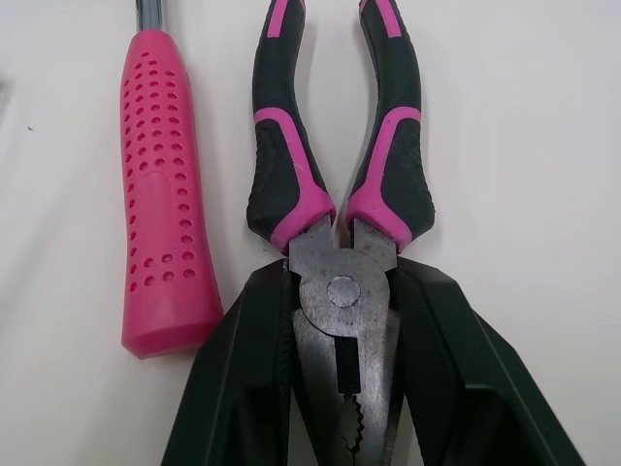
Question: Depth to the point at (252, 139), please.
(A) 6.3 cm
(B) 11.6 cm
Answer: B

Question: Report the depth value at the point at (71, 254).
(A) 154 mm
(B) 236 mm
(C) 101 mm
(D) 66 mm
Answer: C

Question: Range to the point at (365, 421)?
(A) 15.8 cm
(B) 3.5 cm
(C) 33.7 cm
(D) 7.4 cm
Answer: D

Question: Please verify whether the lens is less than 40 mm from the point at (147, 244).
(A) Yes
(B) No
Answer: B

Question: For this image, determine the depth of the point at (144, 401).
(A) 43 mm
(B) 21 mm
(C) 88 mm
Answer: C

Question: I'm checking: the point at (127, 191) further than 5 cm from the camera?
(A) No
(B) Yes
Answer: B

